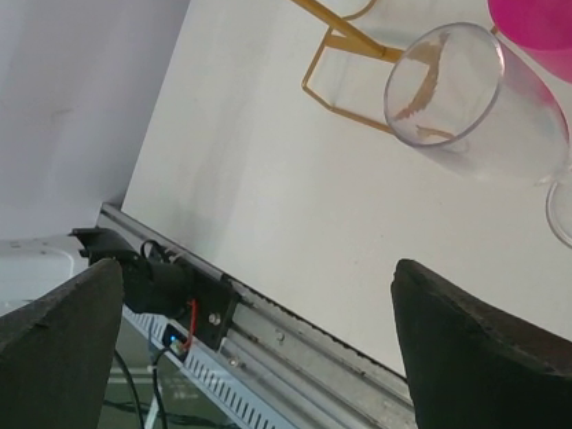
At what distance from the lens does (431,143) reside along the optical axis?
0.216 metres

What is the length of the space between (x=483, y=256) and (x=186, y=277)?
0.356m

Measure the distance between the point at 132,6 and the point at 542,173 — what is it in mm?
760

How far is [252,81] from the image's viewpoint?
26.32 inches

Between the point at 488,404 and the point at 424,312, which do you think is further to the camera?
the point at 424,312

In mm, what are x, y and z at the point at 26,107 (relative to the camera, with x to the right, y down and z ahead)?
(-390, -160, 785)

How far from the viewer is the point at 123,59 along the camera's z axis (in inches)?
33.77

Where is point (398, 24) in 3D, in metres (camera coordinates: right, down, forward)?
(0.108, -0.184, 0.520)

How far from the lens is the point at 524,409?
0.254 ft

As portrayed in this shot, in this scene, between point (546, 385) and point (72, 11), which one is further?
point (72, 11)

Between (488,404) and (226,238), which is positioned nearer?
(488,404)

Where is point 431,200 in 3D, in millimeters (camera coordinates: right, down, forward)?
(120, -12, 453)

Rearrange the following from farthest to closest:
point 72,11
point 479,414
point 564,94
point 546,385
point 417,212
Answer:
point 72,11
point 417,212
point 564,94
point 479,414
point 546,385

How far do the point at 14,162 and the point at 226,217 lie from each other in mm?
382

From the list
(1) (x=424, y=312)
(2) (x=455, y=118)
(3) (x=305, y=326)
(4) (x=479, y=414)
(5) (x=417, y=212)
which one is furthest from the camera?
(3) (x=305, y=326)

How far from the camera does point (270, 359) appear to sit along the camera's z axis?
541 mm

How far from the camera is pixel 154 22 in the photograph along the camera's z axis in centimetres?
87.5

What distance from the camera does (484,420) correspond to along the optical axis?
0.091 meters

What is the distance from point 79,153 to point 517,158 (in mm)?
762

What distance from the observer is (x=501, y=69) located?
202 millimetres

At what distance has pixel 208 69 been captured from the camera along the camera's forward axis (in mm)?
751

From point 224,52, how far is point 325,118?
0.786 feet

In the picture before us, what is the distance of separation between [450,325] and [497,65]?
0.137 meters
